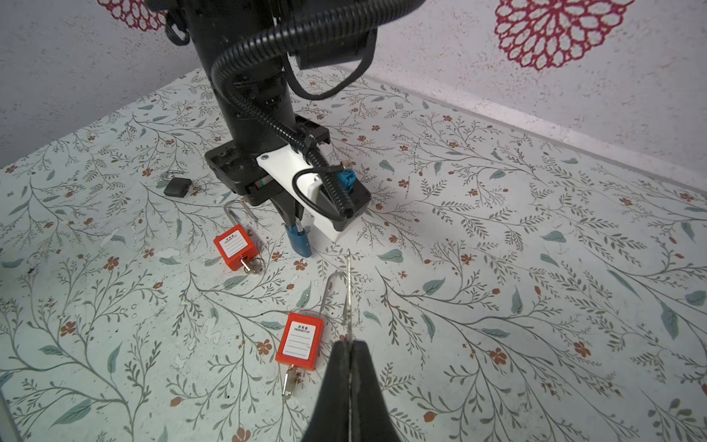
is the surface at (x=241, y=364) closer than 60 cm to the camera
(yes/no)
yes
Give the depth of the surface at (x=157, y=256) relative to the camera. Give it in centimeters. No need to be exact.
34 cm
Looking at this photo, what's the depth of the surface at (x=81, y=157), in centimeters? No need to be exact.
45 cm
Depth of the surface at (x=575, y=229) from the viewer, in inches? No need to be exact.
14 in
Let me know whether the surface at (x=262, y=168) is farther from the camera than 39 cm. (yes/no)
no
